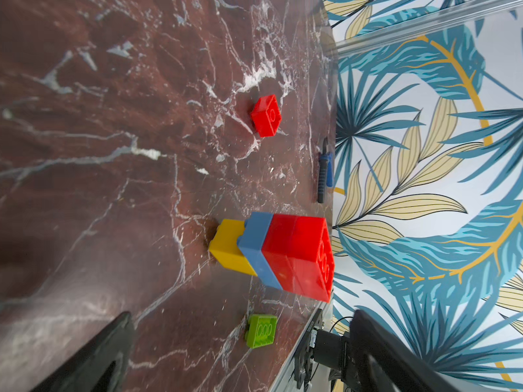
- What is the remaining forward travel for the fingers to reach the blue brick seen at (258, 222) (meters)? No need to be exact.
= 0.08
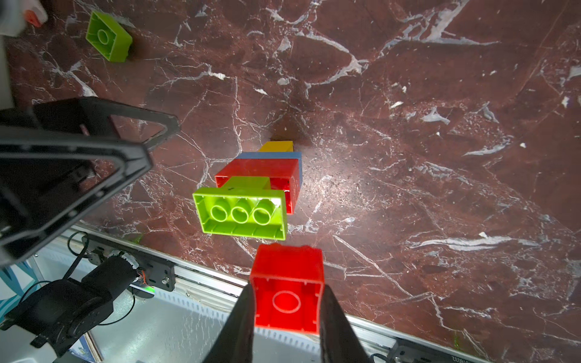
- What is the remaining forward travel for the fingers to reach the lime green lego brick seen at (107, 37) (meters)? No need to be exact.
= 0.21
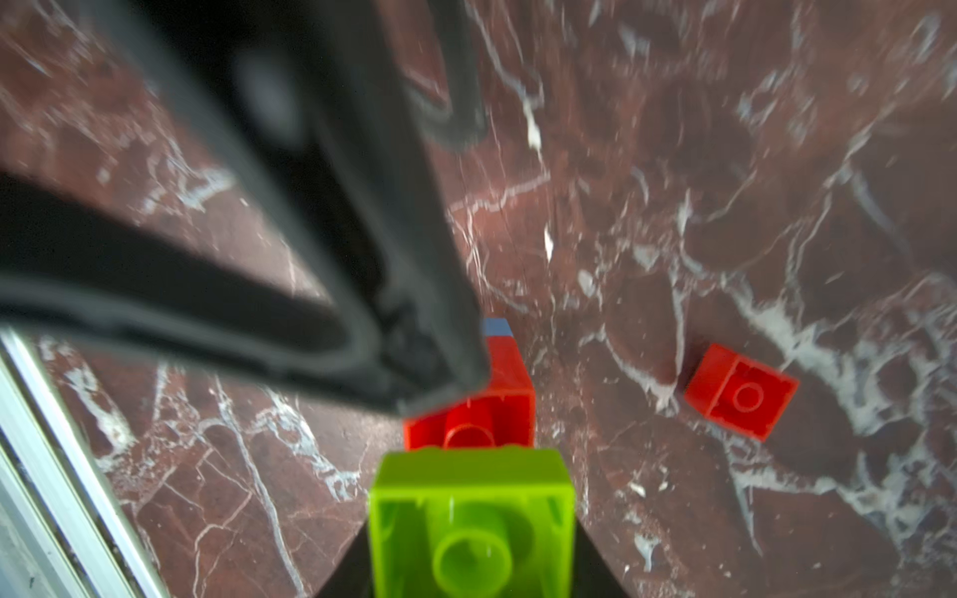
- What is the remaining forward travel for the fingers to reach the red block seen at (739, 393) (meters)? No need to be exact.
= 0.06
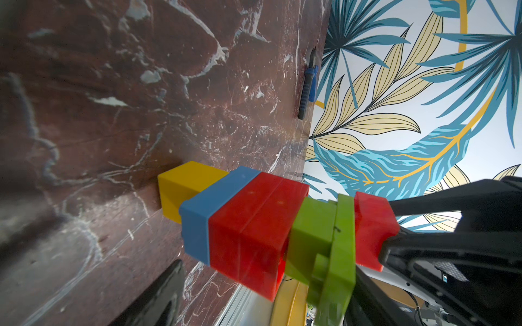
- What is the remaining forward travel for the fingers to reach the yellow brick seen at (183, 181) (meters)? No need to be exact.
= 0.04
